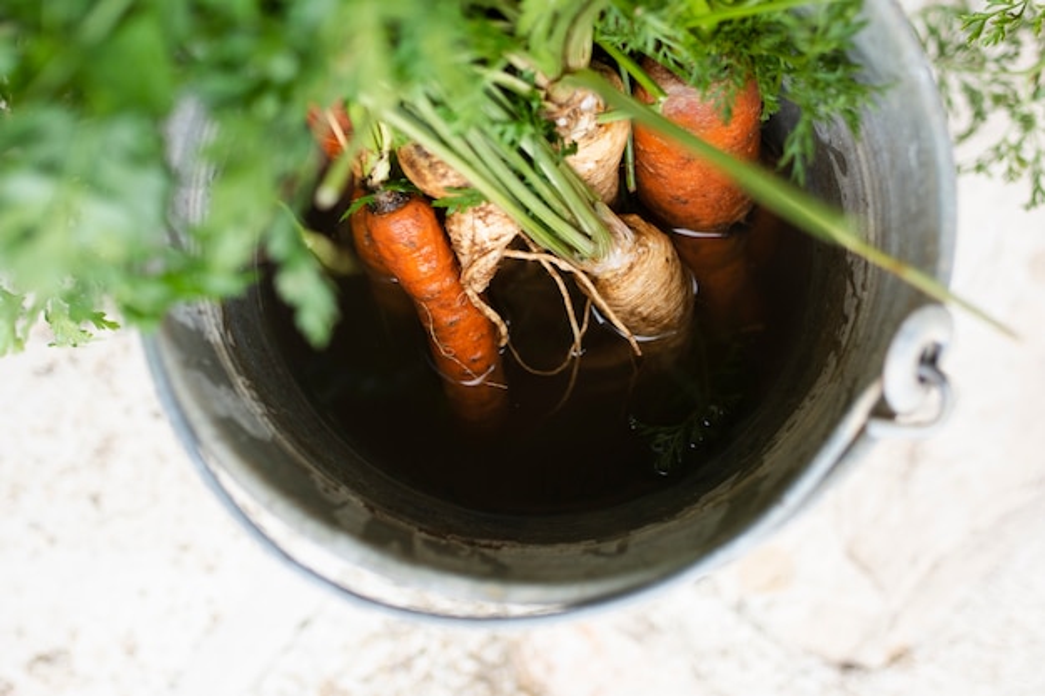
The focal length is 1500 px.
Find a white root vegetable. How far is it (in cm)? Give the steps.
Location: (464, 227)
Edge pixels: (416, 144), (506, 342)
Size in the image = sqrt((506 - 416)**2 + (342 - 144)**2) = 217 px
Real size ~ 7.5 cm
Depth = focal length * real size / size in the image = 1500 * 7.5 / 217 = 51.8 cm
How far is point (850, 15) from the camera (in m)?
0.427
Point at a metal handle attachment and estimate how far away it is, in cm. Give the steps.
Location: (915, 376)
Edge pixels: (902, 436), (932, 304)
Size in the image = sqrt((932 - 902)**2 + (436 - 304)**2) = 135 px
Real size ~ 3.8 cm
Depth = focal length * real size / size in the image = 1500 * 3.8 / 135 = 42.2 cm
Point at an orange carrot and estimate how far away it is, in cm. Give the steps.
Location: (705, 192)
Edge pixels: (675, 75), (728, 332)
Size in the image = sqrt((728 - 675)**2 + (332 - 75)**2) = 262 px
Real size ~ 9.9 cm
Depth = focal length * real size / size in the image = 1500 * 9.9 / 262 = 56.7 cm
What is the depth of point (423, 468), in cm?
55.5
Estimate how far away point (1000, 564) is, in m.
0.638
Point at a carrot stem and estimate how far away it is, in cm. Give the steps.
Location: (782, 197)
Edge pixels: (575, 74), (1012, 334)
Size in the image = sqrt((1012 - 575)**2 + (334 - 74)**2) = 508 px
Real size ~ 13.5 cm
Depth = focal length * real size / size in the image = 1500 * 13.5 / 508 = 39.9 cm
